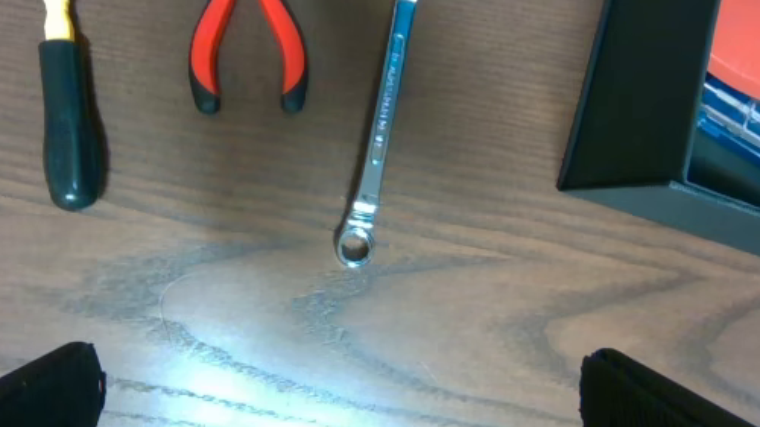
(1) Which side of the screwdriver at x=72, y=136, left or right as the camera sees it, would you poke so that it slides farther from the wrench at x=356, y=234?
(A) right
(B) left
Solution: A
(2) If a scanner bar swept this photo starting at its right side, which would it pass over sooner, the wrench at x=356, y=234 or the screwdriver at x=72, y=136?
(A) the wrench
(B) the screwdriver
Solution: A
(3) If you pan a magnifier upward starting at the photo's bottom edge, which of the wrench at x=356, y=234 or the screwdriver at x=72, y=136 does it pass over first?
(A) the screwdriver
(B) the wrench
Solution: B
